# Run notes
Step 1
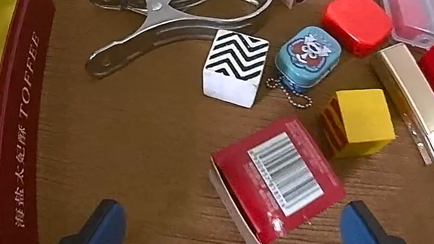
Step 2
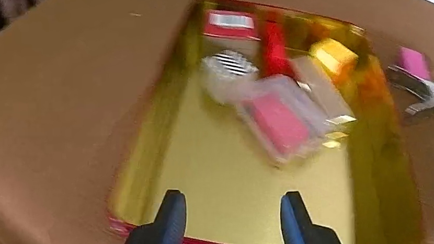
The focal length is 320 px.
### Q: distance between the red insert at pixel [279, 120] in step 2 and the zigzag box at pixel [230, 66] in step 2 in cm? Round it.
It comes to 6 cm.

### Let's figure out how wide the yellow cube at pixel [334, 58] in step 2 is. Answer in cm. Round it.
Roughly 4 cm.

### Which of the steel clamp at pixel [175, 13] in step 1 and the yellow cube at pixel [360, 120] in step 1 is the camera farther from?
The steel clamp, I'd say.

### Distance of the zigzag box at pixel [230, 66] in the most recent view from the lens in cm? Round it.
Around 26 cm.

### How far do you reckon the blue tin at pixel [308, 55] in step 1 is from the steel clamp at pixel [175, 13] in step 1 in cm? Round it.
Straight line: 8 cm.

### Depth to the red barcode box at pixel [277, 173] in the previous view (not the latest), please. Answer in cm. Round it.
Roughly 13 cm.

